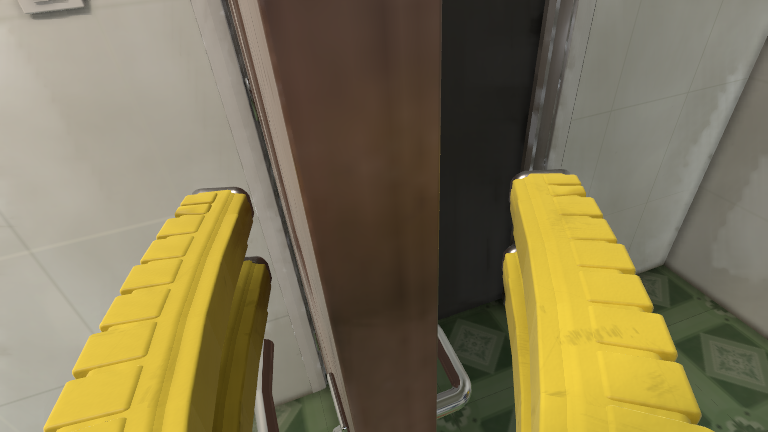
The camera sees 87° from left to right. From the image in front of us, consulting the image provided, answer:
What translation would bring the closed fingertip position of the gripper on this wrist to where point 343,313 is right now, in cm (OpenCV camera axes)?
(-1.2, 2.4, -1.3)

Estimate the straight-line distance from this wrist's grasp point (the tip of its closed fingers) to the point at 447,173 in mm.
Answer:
1139

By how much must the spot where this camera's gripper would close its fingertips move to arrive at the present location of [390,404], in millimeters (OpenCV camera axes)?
(4, 73, 28)

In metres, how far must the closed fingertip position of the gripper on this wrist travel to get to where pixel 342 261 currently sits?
0.028

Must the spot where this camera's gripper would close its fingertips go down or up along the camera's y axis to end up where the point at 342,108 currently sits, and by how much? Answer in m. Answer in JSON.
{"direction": "up", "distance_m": 0.033}

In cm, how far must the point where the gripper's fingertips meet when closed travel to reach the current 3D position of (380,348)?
4.2

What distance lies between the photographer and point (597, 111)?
3.865 ft

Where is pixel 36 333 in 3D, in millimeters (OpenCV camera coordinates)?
(-808, 273, 945)

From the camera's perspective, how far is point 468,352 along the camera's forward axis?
1524 millimetres

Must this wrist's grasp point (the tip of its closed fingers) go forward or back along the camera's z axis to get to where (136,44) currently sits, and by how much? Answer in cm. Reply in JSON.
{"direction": "forward", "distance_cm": 56.7}

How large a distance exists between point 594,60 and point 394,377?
1.168 m

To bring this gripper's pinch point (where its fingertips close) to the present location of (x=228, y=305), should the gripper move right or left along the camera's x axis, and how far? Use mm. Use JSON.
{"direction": "left", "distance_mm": 39}

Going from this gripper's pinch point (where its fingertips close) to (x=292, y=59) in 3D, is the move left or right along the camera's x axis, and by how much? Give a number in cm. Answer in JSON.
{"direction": "left", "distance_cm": 1.9}

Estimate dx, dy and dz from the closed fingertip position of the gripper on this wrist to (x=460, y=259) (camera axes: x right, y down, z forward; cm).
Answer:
(28.3, 15.3, 135.3)

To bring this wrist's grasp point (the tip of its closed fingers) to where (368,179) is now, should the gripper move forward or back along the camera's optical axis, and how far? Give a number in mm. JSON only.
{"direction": "back", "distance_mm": 38}

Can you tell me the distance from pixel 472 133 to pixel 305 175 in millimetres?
1168

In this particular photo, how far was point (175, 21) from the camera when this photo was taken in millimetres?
715

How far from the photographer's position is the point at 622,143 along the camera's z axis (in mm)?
1289

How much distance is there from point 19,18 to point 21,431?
1.064 meters

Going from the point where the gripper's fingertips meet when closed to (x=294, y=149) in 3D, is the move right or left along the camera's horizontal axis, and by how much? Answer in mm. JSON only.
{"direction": "left", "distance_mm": 21}
